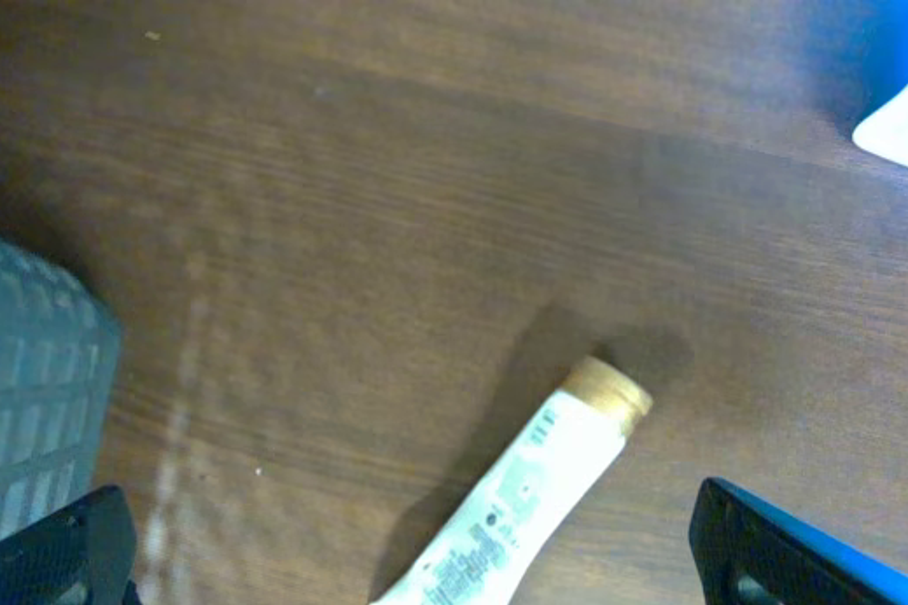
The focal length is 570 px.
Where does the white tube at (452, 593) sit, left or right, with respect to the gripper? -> Right
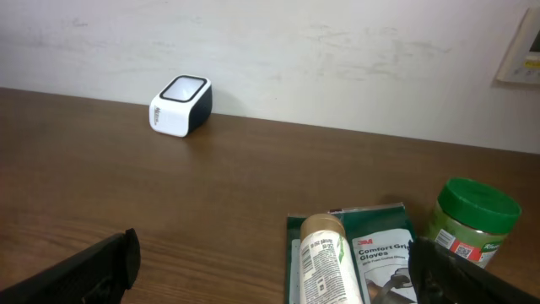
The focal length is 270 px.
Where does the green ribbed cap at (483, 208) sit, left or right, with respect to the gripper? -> Right
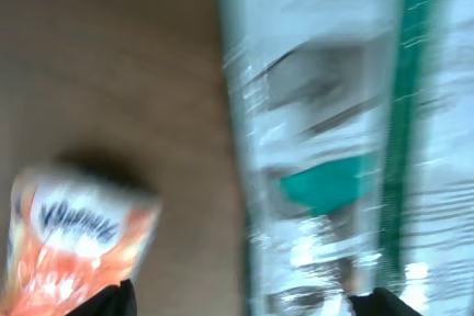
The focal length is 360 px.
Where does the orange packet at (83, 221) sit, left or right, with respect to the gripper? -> Left
